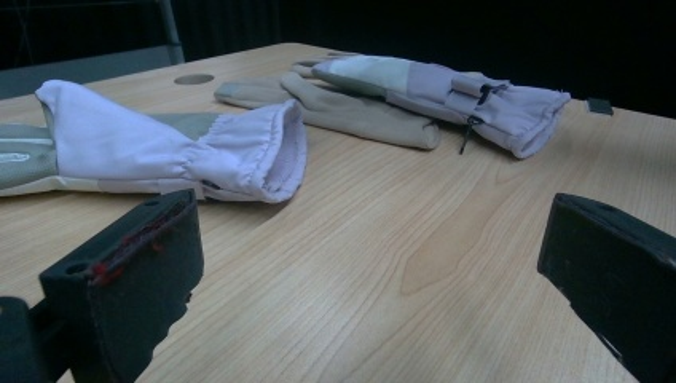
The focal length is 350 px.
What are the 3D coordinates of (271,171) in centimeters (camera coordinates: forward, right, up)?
(21.4, -4.1, 1.3)

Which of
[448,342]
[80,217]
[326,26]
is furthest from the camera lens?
[326,26]

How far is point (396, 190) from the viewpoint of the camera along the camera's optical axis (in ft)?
0.78

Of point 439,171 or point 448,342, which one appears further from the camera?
point 439,171

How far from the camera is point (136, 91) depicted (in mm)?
408

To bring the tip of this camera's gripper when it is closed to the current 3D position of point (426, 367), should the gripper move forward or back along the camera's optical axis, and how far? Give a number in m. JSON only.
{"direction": "forward", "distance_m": 0.021}

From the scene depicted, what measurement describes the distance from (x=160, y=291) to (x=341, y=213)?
0.15 m

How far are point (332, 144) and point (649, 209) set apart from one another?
225mm

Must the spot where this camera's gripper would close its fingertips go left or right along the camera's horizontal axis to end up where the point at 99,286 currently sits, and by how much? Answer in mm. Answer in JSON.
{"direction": "left", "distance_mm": 49}

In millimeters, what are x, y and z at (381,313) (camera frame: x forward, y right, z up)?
(155, 20, -55)

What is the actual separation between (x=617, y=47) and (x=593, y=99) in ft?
0.32

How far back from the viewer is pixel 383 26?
640mm

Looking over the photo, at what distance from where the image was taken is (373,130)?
0.30 meters

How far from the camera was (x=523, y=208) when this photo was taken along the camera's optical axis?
0.22 m

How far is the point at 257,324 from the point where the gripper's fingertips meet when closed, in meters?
0.08

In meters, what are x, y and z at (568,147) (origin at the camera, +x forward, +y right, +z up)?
(0.294, 0.197, 0.038)

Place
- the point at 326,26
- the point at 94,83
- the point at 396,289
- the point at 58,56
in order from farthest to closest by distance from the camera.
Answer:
the point at 58,56
the point at 326,26
the point at 94,83
the point at 396,289

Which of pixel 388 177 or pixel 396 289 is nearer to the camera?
pixel 396 289

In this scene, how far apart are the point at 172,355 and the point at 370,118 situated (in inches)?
9.60

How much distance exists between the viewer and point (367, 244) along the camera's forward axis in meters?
0.19

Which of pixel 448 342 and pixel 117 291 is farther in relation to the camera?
pixel 448 342

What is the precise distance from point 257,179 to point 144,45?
3.327 feet

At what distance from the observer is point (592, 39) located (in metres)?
0.44

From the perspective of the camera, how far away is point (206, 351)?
0.456 ft

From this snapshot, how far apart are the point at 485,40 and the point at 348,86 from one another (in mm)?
307

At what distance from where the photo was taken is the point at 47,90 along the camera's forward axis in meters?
0.24

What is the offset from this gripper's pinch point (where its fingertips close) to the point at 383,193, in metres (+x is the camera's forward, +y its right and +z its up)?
(0.121, 0.021, 0.006)
